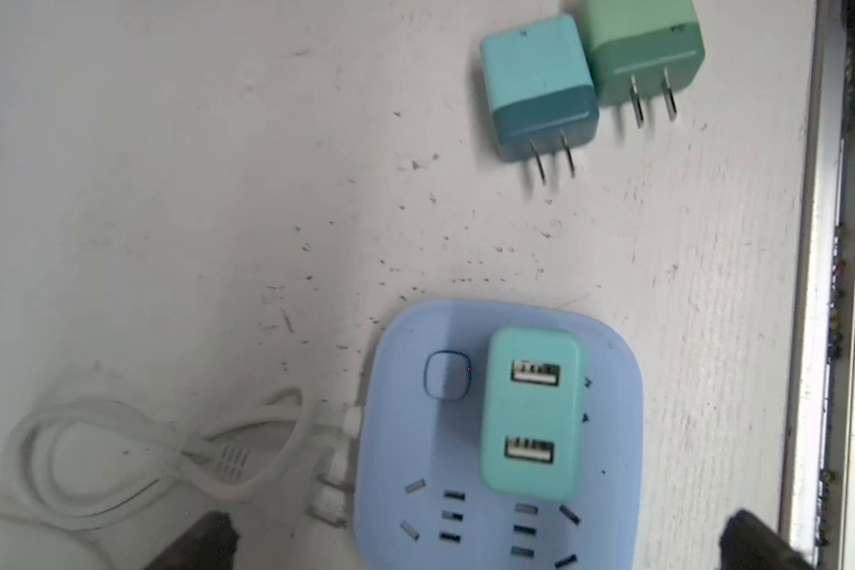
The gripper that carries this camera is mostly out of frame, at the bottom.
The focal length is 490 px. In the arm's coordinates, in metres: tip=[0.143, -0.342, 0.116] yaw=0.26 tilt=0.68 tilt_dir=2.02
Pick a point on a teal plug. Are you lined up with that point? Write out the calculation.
Teal plug: at (530, 414)
Going straight down, the gripper lands at: (489, 491)
Error right in the picture ≈ 0.011 m
Error up in the picture ≈ 0.018 m
Picture right, in the arm's axes = (cos(yaw), sin(yaw)) = (cos(0.26), sin(0.26)) = (0.966, 0.257)
Picture up, in the arm's axes = (-sin(yaw), cos(yaw)) = (-0.257, 0.966)
Move = error right · picture right + error up · picture up = 0.011 · (0.966, 0.257) + 0.018 · (-0.257, 0.966) = (0.006, 0.020) m
Target = tip + move = (0.143, -0.342) + (0.006, 0.020) = (0.149, -0.322) m
Distance to move = √(0.006² + 0.020²) = 0.021 m
Lined up (within 0.02 m)? 0.021 ≥ 0.02, so no
